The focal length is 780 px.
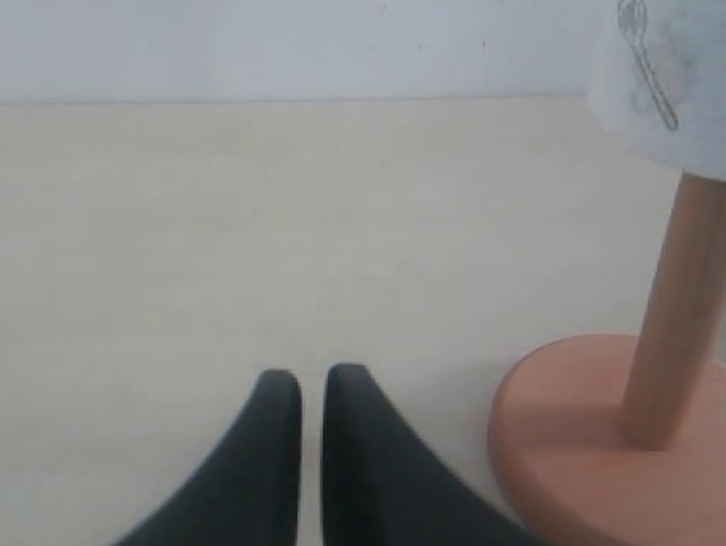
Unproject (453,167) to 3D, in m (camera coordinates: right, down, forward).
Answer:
(0.066, -0.078, 0.583)

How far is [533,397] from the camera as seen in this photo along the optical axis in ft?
1.152

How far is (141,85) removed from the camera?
661mm

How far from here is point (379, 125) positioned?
64.3cm

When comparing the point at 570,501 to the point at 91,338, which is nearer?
the point at 570,501

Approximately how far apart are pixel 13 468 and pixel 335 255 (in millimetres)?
218

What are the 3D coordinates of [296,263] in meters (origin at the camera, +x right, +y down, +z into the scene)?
(-0.040, -0.006, 0.474)

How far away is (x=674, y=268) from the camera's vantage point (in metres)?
0.270

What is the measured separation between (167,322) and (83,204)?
151 mm

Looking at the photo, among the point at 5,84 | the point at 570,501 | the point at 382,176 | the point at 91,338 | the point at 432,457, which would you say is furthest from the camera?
the point at 5,84

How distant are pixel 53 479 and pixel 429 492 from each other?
296mm

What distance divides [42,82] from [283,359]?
39.6 cm

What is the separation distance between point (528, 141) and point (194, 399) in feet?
1.189

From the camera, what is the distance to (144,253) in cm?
47.7

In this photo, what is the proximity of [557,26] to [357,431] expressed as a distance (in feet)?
2.097

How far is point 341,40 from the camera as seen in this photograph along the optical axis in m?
0.656

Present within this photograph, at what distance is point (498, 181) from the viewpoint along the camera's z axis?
56.6 centimetres

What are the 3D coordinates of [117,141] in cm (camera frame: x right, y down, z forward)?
(-19.3, -10.3, 60.8)

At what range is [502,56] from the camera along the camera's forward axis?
68.0cm

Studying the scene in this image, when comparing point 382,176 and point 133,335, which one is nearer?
point 133,335

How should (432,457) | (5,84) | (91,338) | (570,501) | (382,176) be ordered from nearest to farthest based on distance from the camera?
(432,457) → (570,501) → (91,338) → (382,176) → (5,84)

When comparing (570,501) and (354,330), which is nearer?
(570,501)

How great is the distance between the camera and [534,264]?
1.572 feet
